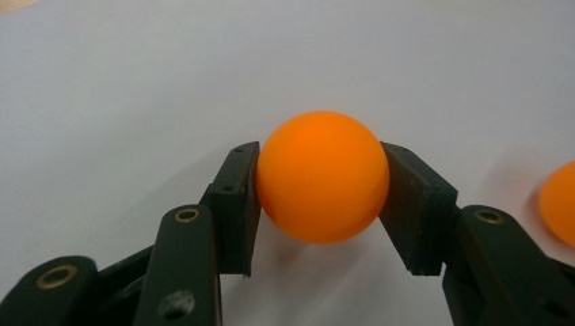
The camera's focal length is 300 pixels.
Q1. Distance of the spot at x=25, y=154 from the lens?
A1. approx. 12.5 cm

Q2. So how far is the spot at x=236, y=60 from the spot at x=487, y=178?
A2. approx. 14.3 cm

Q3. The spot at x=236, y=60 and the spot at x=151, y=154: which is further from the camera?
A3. the spot at x=236, y=60

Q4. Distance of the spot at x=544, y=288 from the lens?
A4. approx. 5.0 cm

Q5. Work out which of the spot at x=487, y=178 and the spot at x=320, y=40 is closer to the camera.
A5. the spot at x=487, y=178

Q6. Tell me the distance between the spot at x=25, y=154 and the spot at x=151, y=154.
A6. approx. 5.2 cm

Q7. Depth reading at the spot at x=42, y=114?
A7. approx. 13.5 cm

